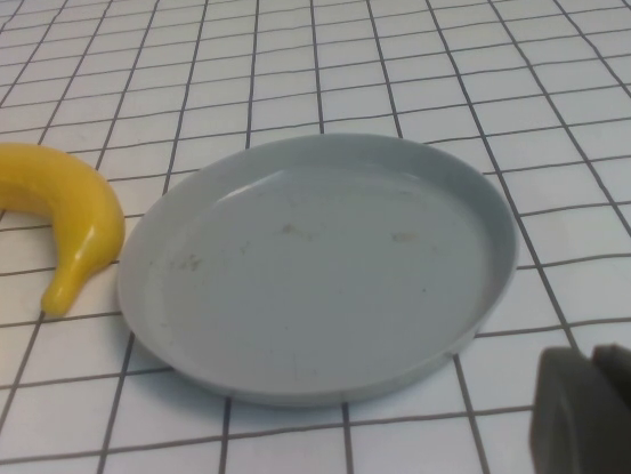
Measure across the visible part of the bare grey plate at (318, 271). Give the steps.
Actual size ≈ 18.4 cm
Edges: (118, 270), (515, 270)
Size in pixels = 515 - 118 = 397 px
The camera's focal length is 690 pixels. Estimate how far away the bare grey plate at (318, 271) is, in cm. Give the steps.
Depth = focal length * actual size / size in pixels = 690 * 18.4 / 397 = 32.0 cm
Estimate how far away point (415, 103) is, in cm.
45.4
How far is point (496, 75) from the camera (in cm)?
46.9
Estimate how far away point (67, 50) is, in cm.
57.9
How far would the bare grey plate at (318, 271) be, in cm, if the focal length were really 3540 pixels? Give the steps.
Depth = focal length * actual size / size in pixels = 3540 * 18.4 / 397 = 164.1 cm
